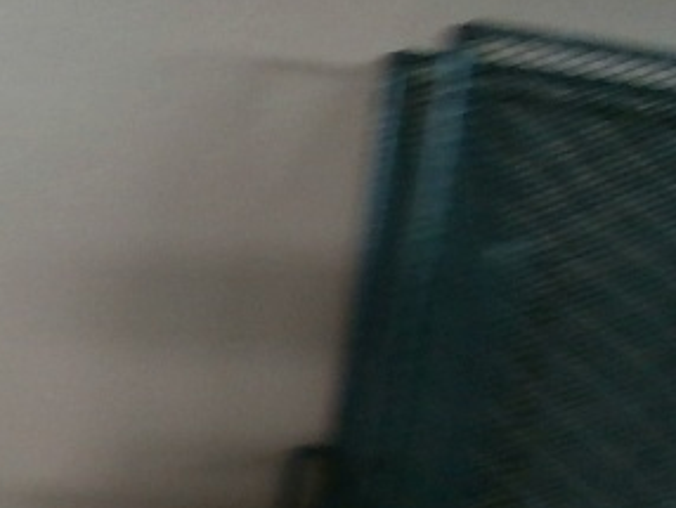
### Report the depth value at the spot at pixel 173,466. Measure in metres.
I'd estimate 0.311 metres.

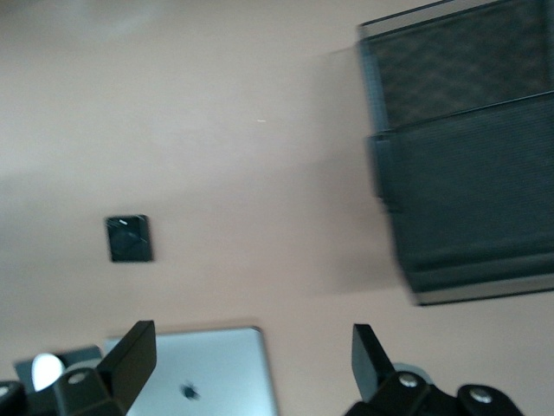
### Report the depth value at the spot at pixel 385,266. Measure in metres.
I'd estimate 0.521 metres.

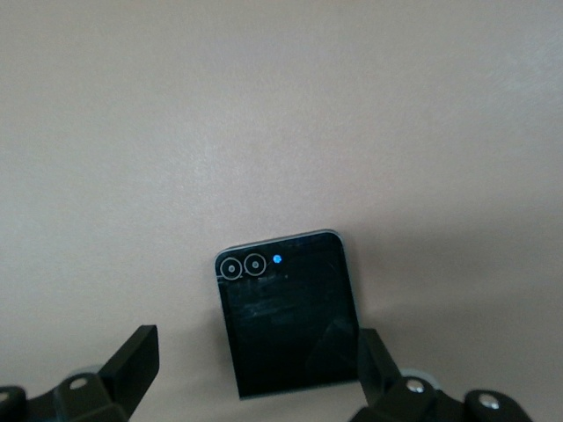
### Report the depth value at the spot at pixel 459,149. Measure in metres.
I'd estimate 0.188 metres.

